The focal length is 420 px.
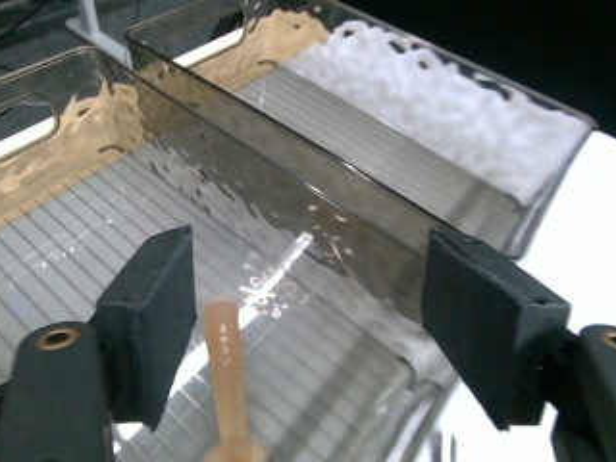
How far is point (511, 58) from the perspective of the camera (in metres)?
0.52

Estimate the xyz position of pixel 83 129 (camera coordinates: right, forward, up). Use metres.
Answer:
(-0.147, 0.262, 0.066)

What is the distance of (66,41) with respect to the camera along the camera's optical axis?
1475 mm

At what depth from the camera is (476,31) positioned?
20.69 inches

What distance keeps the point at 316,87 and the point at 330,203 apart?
0.709 ft

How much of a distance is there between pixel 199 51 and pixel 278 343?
232 mm

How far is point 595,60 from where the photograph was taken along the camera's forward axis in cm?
49.2

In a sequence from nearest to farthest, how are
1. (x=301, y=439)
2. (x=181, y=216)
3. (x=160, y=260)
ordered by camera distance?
(x=160, y=260)
(x=301, y=439)
(x=181, y=216)

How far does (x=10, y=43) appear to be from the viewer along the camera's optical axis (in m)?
1.41

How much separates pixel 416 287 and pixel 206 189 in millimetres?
137

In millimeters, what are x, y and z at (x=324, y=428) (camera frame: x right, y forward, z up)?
(7, 200, -94)

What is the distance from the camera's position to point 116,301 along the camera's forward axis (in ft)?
0.22

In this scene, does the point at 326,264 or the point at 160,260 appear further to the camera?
the point at 326,264

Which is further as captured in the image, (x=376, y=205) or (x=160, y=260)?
(x=376, y=205)

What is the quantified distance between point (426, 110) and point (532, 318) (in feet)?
0.94

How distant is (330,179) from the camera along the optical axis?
21.2 centimetres

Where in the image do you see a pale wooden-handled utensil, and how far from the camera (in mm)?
(224, 370), 196 mm

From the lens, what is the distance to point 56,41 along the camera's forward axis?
1465 millimetres
